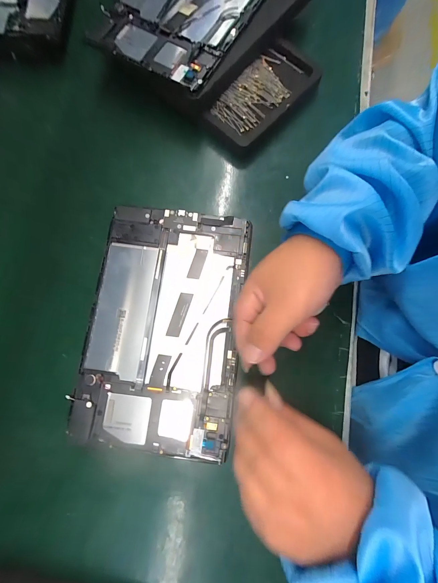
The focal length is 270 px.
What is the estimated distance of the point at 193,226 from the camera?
286mm

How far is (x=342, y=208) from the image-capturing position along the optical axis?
171 millimetres

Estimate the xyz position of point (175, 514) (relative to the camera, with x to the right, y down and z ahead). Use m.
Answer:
(-0.040, 0.207, 0.246)

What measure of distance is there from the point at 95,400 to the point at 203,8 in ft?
1.458

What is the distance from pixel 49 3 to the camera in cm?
33.6

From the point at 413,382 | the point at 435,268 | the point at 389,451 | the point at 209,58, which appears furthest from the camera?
the point at 209,58

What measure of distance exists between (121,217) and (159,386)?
0.181 metres

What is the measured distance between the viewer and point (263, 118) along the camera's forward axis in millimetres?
319

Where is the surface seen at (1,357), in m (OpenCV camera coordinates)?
(-0.222, 0.068, 0.271)

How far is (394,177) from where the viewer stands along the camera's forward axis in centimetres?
18.2

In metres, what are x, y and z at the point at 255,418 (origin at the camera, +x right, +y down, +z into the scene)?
(0.024, 0.083, 0.172)

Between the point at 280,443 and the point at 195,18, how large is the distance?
1.429ft

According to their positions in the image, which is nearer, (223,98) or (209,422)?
(209,422)

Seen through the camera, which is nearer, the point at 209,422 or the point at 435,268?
the point at 435,268

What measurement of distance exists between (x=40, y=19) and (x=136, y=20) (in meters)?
0.140

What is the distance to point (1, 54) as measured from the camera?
0.344 metres

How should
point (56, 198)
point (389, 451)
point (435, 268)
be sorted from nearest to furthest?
point (435, 268) → point (389, 451) → point (56, 198)

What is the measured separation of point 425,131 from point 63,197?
369 millimetres

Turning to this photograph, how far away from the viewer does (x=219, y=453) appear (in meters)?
0.242

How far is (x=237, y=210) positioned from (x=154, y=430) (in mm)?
245

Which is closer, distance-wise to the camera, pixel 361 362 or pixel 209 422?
pixel 209 422

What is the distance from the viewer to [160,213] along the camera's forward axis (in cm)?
29.0

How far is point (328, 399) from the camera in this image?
0.891ft
